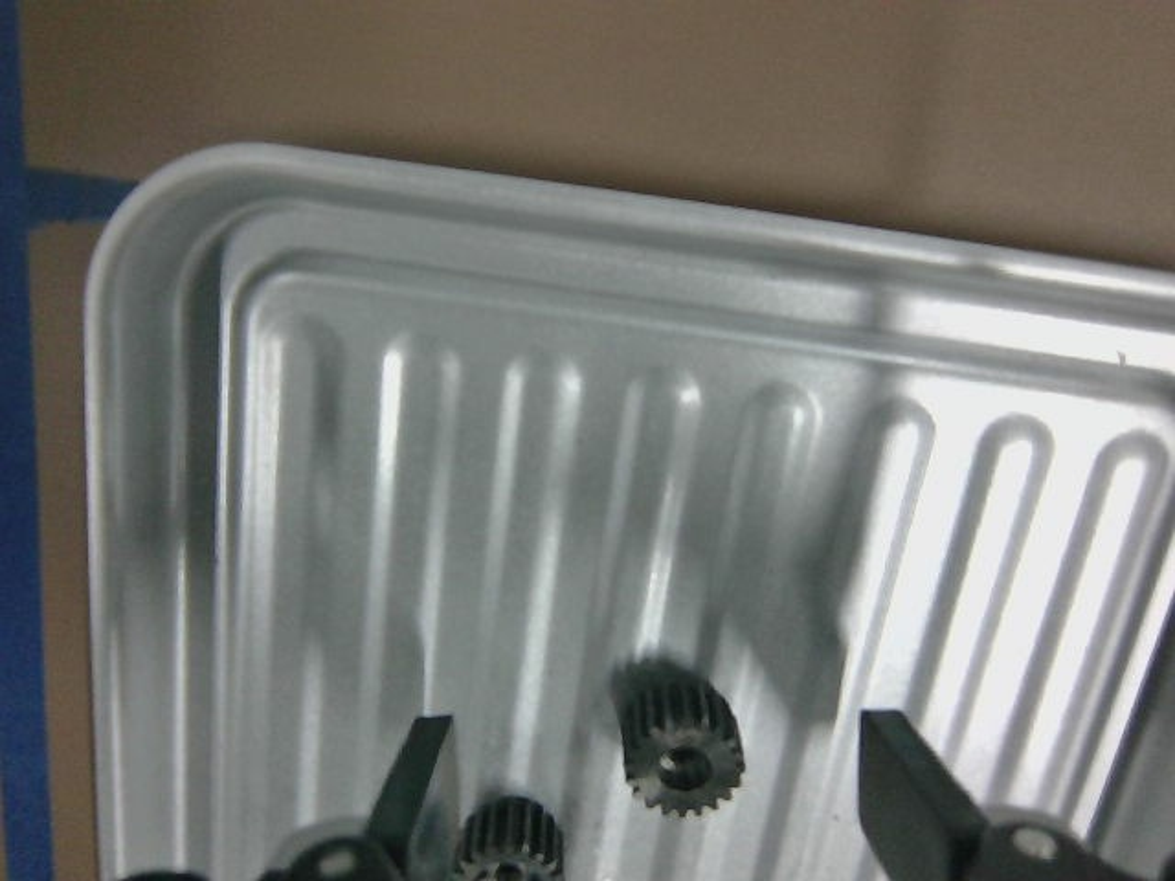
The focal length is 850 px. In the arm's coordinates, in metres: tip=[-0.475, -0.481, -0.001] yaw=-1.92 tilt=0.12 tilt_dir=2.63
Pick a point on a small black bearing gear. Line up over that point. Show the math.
Small black bearing gear: pixel (680, 729)
Going straight down, the gripper lands at: (655, 753)
Offset right in the picture: about 0.004 m
Offset up in the picture: about 0.012 m
Picture right, in the arm's axes = (cos(yaw), sin(yaw)) = (cos(-1.92), sin(-1.92)) = (-0.342, -0.940)
Picture up, in the arm's axes = (-sin(yaw), cos(yaw)) = (0.940, -0.342)
Move = offset right * picture right + offset up * picture up = 0.004 * (-0.342, -0.940) + 0.012 * (0.940, -0.342) = (0.010, -0.008) m
Goal = tip + move = (-0.475, -0.481) + (0.010, -0.008) = (-0.465, -0.489) m
Length of the move = sqrt(0.010^2 + (-0.008)^2) = 0.013 m
Lined up before moving (within 0.02 m)? 0.013 < 0.02, so yes
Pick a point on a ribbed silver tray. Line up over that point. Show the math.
Ribbed silver tray: pixel (454, 441)
Going straight down, the gripper lands at: (655, 753)
Offset right in the picture: about -0.033 m
Offset up in the picture: about 0.062 m
Picture right, in the arm's axes = (cos(yaw), sin(yaw)) = (cos(-1.92), sin(-1.92)) = (-0.342, -0.940)
Picture up, in the arm's axes = (-sin(yaw), cos(yaw)) = (0.940, -0.342)
Move = offset right * picture right + offset up * picture up = -0.033 * (-0.342, -0.940) + 0.062 * (0.940, -0.342) = (0.070, 0.010) m
Goal = tip + move = (-0.475, -0.481) + (0.070, 0.010) = (-0.405, -0.471) m
Length of the move = sqrt(0.070^2 + 0.010^2) = 0.071 m
Lined up before moving (within 0.02 m)? 0.071 >= 0.02, so no
